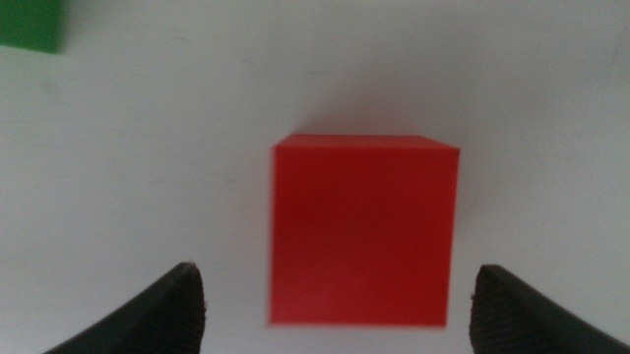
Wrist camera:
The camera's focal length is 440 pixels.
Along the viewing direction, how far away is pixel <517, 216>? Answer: 16.8 centimetres, roughly.
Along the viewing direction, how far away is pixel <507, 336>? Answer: 9.9 centimetres, roughly.
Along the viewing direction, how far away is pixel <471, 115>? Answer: 16.4 centimetres, roughly.
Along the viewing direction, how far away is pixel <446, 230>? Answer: 11.5 centimetres, roughly.
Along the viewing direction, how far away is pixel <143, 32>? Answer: 16.3 centimetres, roughly.
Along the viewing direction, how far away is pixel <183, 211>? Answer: 17.0 centimetres, roughly.
